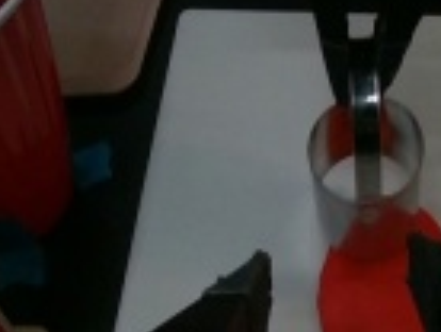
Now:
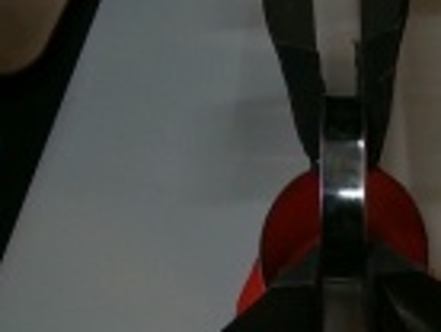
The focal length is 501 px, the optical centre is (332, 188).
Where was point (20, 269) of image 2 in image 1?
[147, 250]
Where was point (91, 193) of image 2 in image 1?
[192, 192]
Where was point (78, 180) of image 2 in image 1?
[180, 181]
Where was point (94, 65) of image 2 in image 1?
[179, 85]
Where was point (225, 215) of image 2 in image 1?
[298, 211]
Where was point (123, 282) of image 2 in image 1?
[227, 261]
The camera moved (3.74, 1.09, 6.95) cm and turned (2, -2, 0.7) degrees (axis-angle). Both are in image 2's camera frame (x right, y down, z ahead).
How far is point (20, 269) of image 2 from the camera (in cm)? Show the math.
Same point in image 1: (147, 250)
Lens distortion: small, but non-square pixels can throw off triangulation
Depth ≈ 20.4 cm
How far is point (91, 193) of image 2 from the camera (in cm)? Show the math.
Same point in image 1: (192, 192)
Lens distortion: small
With the camera's turn undone = (192, 192) rotated by (-2, 2, -0.7) degrees = (211, 211)
Disparity in x = 211 - 91 = 120 px
Pixels from centre = 211 - 332 = -121 px
Depth = (focal length · move right - pixels from centre · move ahead) / disparity = (501 · 3.74 - (-121) · 6.95) / 120 = (1873.74 - (-840.95)) / 120 = 2714.69 / 120 = 22.6 cm
